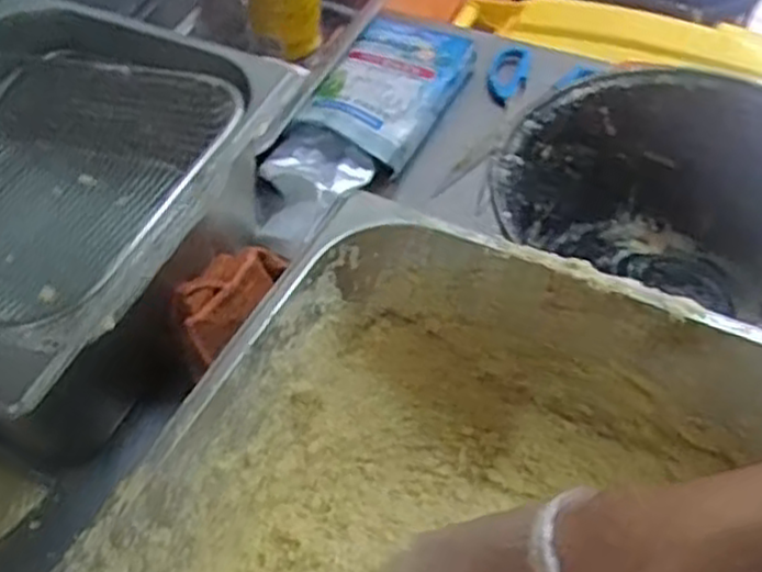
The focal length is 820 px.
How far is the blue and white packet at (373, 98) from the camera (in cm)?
74.5
